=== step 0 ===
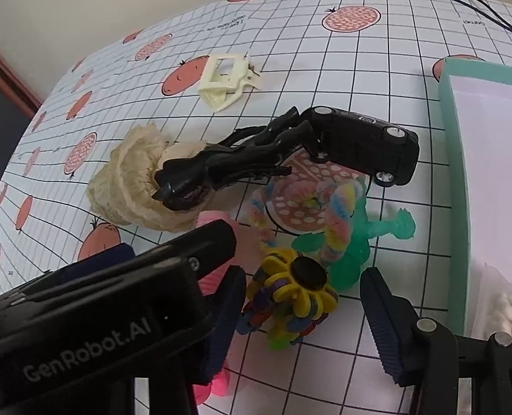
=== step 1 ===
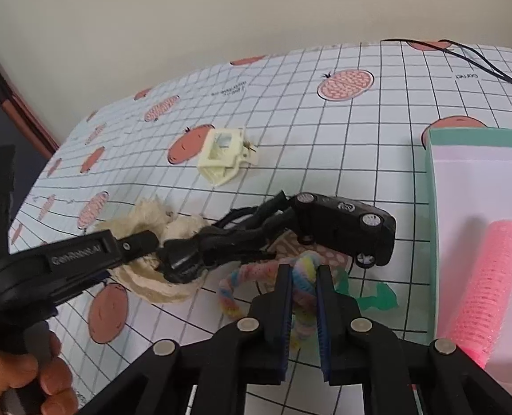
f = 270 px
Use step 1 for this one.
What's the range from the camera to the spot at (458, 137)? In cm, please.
14.6

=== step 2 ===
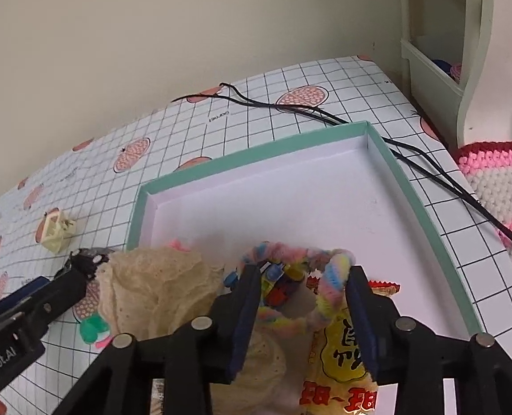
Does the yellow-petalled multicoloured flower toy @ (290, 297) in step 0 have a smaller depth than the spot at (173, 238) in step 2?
yes

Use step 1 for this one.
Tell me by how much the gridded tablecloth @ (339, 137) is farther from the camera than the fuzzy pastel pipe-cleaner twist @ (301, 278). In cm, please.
10.7

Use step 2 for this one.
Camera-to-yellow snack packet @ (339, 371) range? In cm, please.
11.4

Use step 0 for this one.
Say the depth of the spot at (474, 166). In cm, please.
12.3

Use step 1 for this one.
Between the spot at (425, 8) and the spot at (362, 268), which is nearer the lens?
spot at (362, 268)

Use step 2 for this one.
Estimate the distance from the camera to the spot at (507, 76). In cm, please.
13.6

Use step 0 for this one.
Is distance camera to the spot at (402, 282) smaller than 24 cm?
yes

